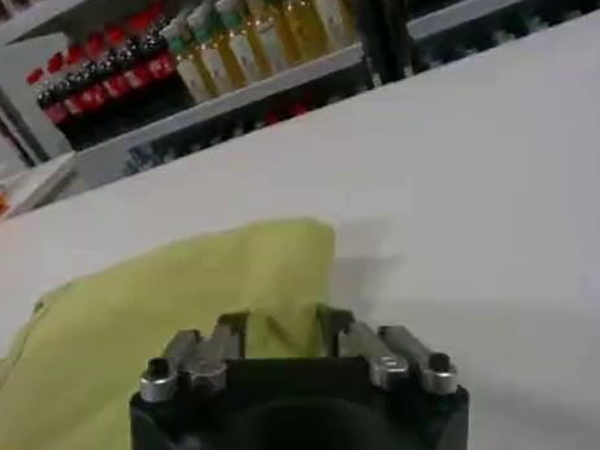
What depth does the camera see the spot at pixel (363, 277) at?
around 26.6 cm
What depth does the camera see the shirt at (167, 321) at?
around 25.6 cm
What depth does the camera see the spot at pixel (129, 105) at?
around 110.8 cm
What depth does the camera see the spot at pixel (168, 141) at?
around 134.2 cm
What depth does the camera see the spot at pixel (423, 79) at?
around 47.8 cm
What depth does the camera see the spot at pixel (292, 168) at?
around 42.4 cm
